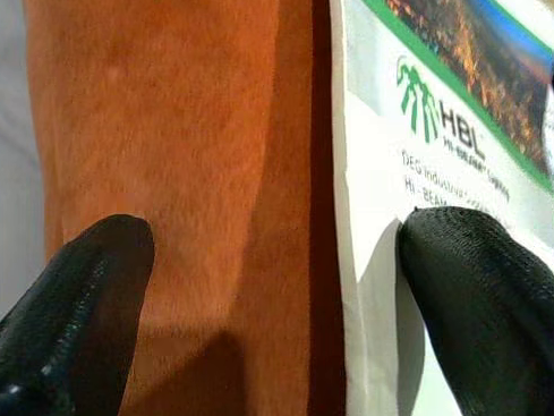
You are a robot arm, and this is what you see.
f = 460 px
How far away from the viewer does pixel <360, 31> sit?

Roughly 12.8 centimeters from the viewpoint.

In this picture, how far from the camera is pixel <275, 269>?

I'd say 10.4 centimeters.

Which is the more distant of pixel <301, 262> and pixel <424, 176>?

Pixel <424, 176> is farther.

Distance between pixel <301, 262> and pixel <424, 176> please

Straight line: 4.8 centimeters.

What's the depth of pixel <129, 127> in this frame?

Roughly 11.0 centimeters.

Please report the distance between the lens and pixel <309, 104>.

The camera is 11.7 centimeters from pixel <309, 104>.

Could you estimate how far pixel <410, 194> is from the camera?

11.9 centimeters or so.

